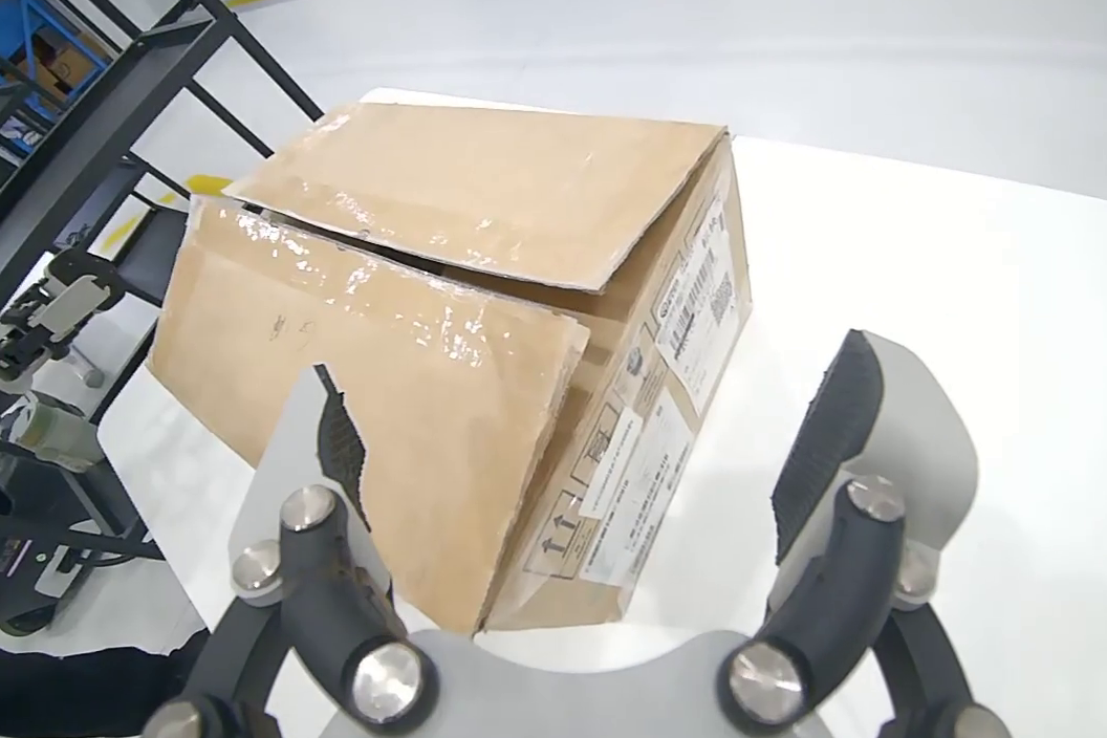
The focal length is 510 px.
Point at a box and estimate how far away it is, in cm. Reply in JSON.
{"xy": [460, 321], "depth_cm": 20.5}
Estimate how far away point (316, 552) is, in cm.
7.2
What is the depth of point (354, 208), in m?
0.28
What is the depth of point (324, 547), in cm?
7.3
